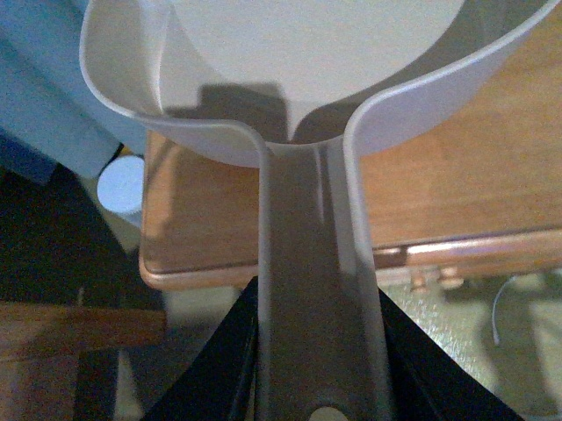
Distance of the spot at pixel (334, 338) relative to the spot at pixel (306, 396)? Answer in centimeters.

1.4 cm.

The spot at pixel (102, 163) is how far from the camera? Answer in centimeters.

77.2 cm.

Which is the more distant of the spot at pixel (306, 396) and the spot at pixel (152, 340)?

The spot at pixel (152, 340).

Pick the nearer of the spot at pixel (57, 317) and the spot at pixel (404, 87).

The spot at pixel (404, 87).

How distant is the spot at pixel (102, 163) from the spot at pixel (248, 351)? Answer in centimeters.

81.4 cm.

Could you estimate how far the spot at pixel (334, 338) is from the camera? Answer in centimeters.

8.4 cm.

